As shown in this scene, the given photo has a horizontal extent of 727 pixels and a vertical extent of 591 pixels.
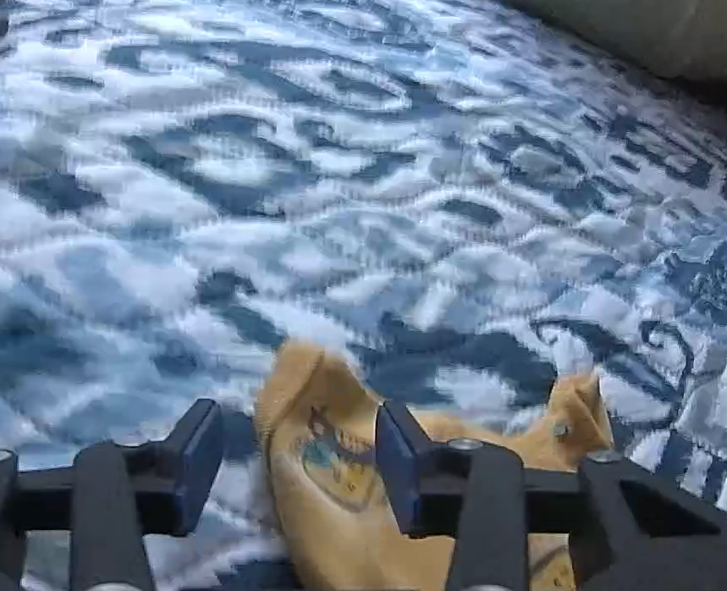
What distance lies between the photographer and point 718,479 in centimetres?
25.2

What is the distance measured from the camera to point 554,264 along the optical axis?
0.32 m

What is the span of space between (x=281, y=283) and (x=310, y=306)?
1.5 centimetres

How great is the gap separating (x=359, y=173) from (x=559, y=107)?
26.6 centimetres

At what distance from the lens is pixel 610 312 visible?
0.31 meters

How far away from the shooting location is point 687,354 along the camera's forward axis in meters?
0.31

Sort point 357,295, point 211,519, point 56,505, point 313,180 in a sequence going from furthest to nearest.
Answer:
point 313,180, point 357,295, point 211,519, point 56,505

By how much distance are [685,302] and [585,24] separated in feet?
1.78

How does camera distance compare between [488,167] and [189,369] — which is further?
[488,167]

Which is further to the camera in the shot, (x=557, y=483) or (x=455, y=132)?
(x=455, y=132)

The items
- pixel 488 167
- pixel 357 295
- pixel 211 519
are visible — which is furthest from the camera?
pixel 488 167

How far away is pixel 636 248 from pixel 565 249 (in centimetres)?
7.2

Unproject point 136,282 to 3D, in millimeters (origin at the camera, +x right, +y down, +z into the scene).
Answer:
(-80, -4, 213)

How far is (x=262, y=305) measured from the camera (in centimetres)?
23.0

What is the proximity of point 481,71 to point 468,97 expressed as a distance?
7.5 cm

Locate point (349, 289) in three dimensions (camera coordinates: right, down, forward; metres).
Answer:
(-0.005, -0.002, 0.254)

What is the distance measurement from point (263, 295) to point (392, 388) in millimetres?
59

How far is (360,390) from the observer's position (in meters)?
0.19

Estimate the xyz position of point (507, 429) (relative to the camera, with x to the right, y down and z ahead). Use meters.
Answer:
(0.054, 0.050, 0.229)

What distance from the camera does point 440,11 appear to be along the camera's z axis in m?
0.61

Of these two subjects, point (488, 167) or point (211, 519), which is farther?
point (488, 167)

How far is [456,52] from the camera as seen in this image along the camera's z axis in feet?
1.71

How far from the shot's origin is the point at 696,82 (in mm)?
773
